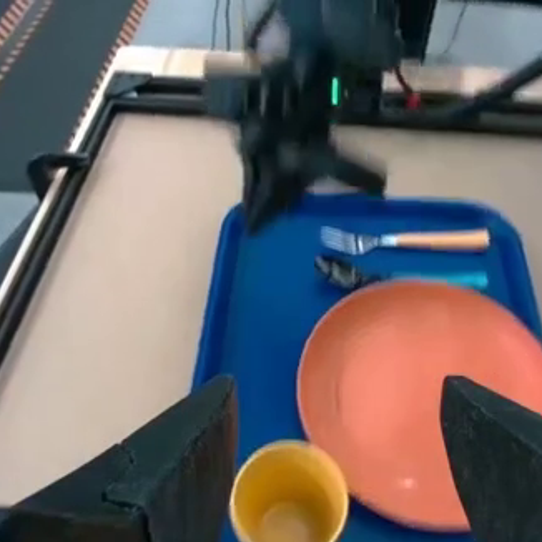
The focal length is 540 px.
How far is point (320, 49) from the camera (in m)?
0.39
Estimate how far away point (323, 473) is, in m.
0.45
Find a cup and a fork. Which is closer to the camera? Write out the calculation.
Cup: pixel (290, 501), depth ≈ 49.9 cm
Fork: pixel (351, 243), depth ≈ 71.7 cm
Compare the depths: 49.9 < 71.7
Closer: cup
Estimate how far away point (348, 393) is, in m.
0.57
